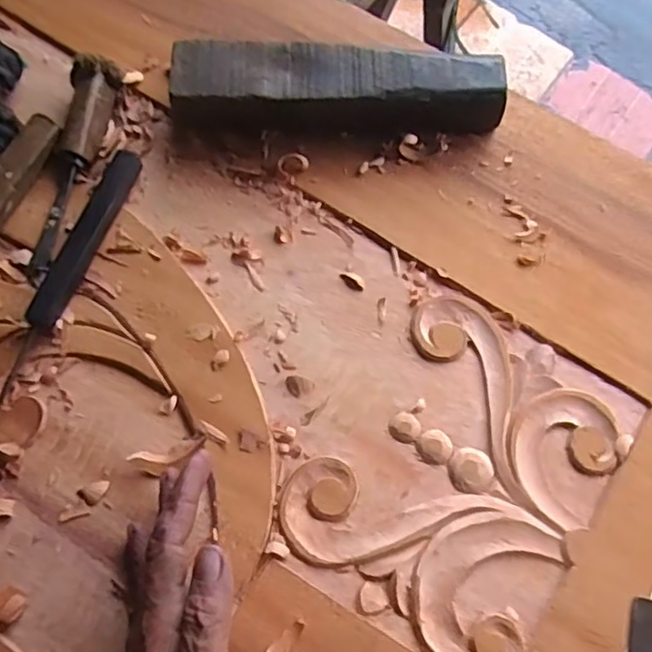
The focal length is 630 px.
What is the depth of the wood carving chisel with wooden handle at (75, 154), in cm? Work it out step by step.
Endpoints: (90, 54), (38, 285)
True span ≈ 18.3 cm
Apparent span = √((90 − 38)² + (285 − 54)²) = 237 px
Distance from the camera = focal length × true span ÷ apparent span = 630 × 18.3 ÷ 237 = 48.6 cm
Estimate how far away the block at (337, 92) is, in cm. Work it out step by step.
Endpoints: (169, 81), (508, 92)
True span ≈ 27.2 cm
Apparent span = √((508 − 169)² + (92 − 81)²) = 339 px
Distance from the camera = focal length × true span ÷ apparent span = 630 × 27.2 ÷ 339 = 50.5 cm
